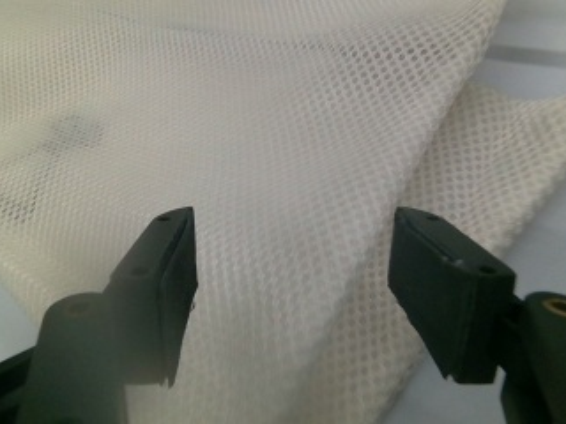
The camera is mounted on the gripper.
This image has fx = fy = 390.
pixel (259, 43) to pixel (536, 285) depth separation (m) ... 0.078
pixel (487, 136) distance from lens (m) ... 0.174
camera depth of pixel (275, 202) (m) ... 0.167
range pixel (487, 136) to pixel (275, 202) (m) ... 0.098
